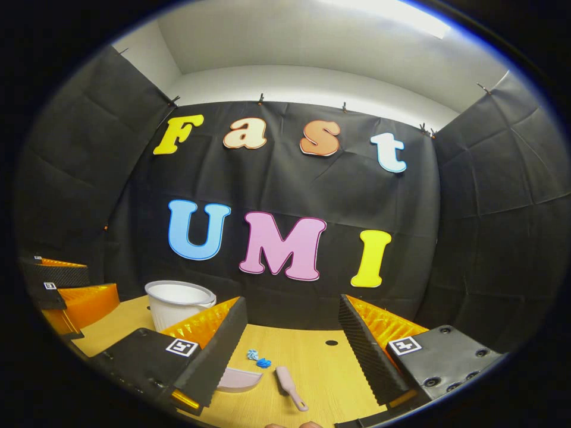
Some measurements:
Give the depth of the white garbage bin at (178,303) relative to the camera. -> 39.1 cm
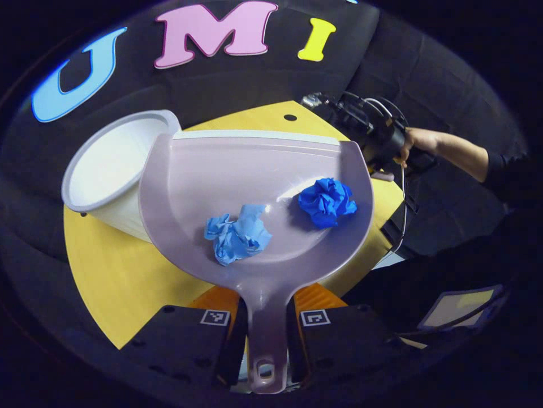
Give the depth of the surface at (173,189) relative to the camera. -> 14.2 cm
